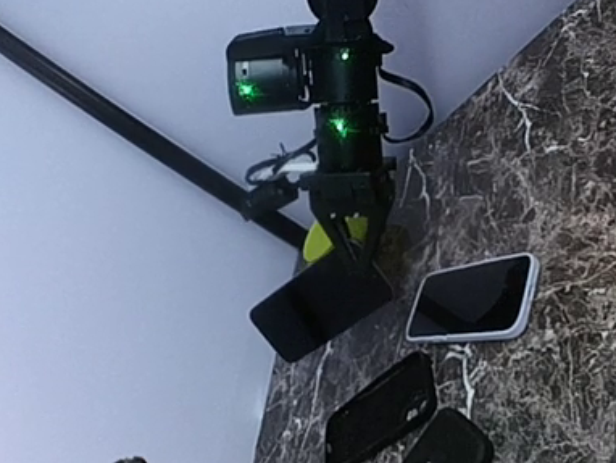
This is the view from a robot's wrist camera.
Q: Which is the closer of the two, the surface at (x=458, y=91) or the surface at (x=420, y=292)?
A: The surface at (x=420, y=292), by the look of it.
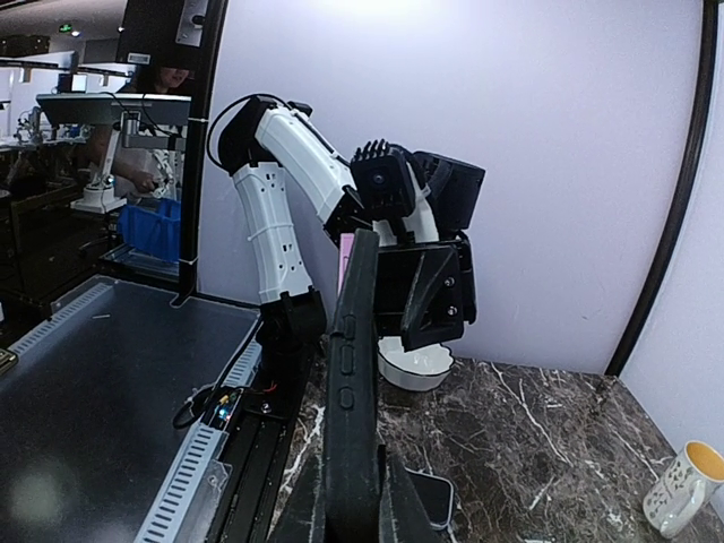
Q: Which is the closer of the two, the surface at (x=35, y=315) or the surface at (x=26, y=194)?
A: The surface at (x=35, y=315), by the look of it.
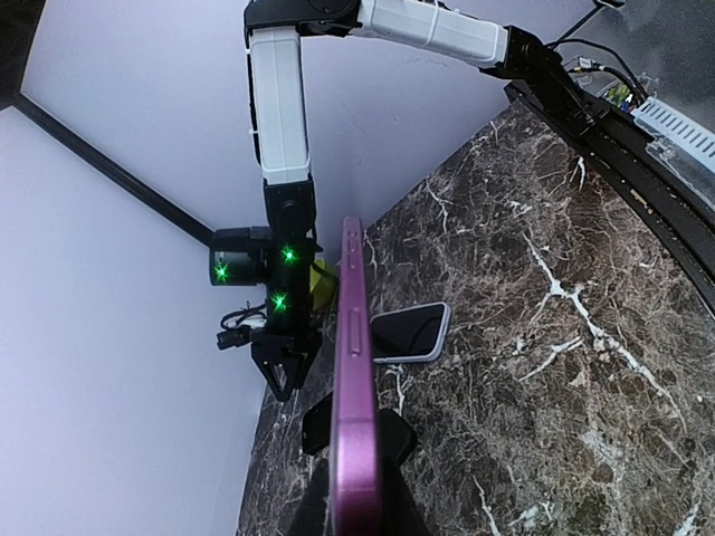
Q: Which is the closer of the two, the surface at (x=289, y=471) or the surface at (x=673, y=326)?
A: The surface at (x=673, y=326), by the look of it.
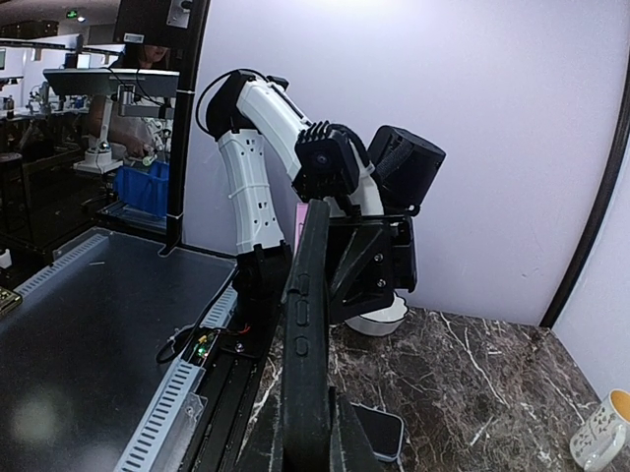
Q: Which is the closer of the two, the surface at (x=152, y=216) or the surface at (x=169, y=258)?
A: The surface at (x=169, y=258), by the look of it.
